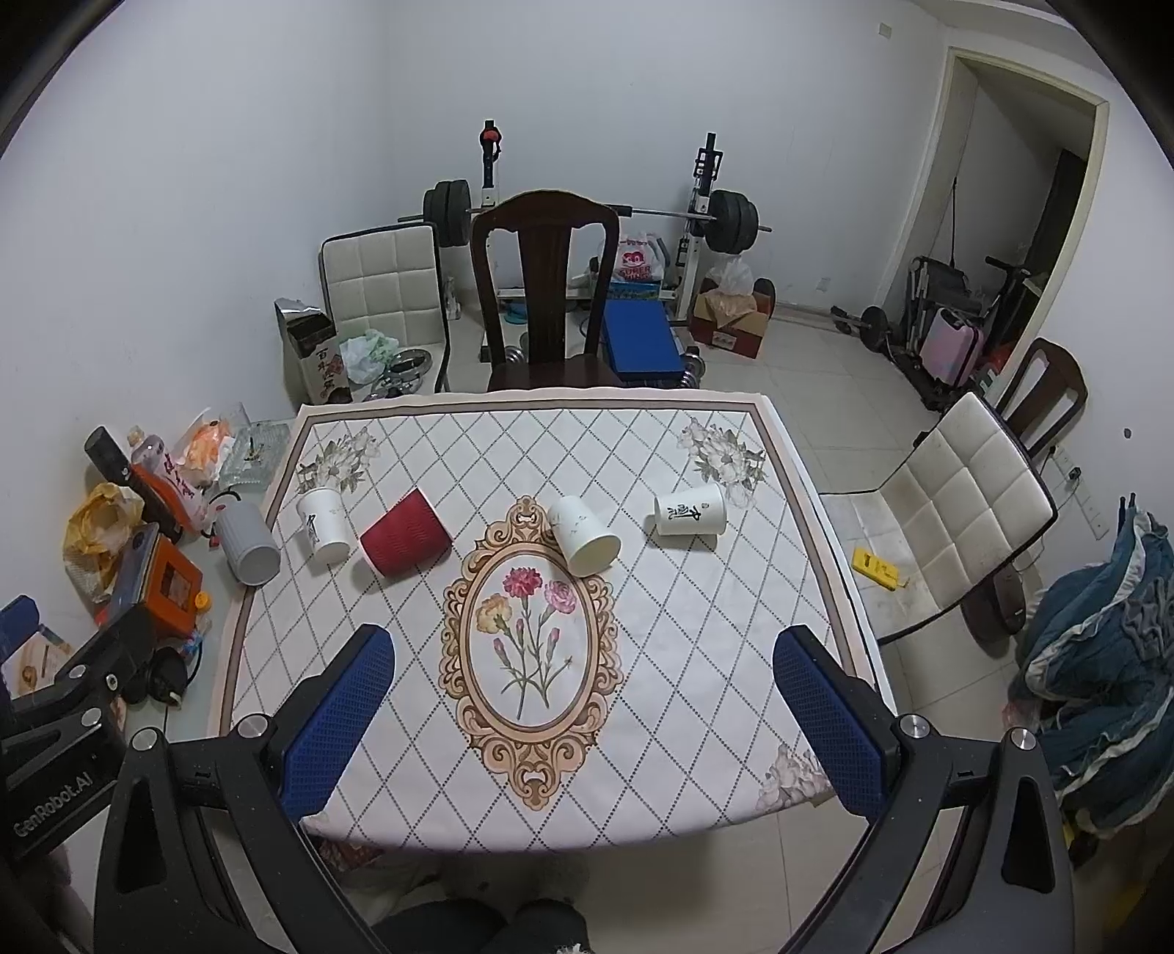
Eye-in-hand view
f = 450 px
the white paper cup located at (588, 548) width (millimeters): 60
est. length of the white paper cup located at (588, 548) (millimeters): 105
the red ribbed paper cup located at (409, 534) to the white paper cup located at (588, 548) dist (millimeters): 221
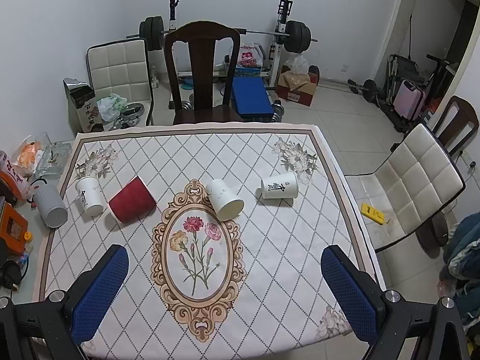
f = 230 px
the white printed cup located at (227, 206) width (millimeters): 60
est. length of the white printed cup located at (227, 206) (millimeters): 105
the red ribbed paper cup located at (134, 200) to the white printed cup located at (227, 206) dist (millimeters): 221
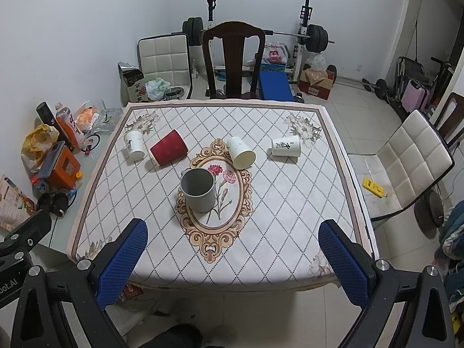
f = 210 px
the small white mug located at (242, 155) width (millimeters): 62
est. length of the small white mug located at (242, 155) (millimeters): 103
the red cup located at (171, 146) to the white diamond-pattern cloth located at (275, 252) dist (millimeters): 424
